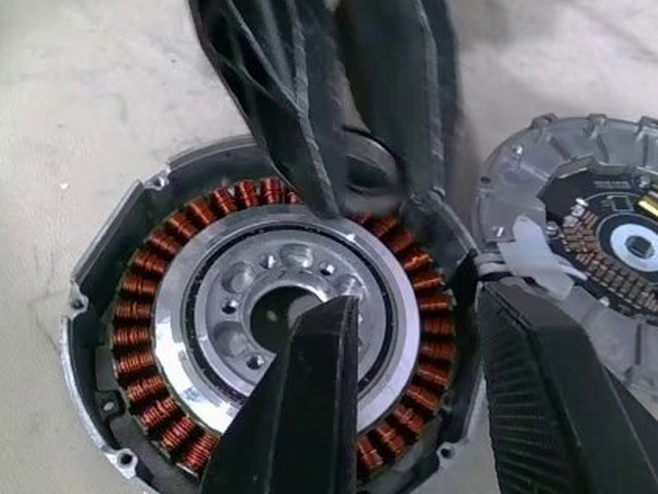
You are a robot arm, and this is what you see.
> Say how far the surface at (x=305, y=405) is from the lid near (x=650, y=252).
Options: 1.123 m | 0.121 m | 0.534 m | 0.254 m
0.121 m
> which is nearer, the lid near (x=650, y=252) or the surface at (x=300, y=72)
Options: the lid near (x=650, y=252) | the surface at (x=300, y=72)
the surface at (x=300, y=72)
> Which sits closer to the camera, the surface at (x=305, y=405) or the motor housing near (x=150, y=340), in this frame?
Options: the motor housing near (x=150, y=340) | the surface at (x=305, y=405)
the surface at (x=305, y=405)
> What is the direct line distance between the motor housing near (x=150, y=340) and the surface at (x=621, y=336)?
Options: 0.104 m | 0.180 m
0.104 m
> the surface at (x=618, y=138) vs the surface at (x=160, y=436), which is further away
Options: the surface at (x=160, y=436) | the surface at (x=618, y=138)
the surface at (x=618, y=138)
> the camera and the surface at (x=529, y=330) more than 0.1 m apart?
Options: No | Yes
No
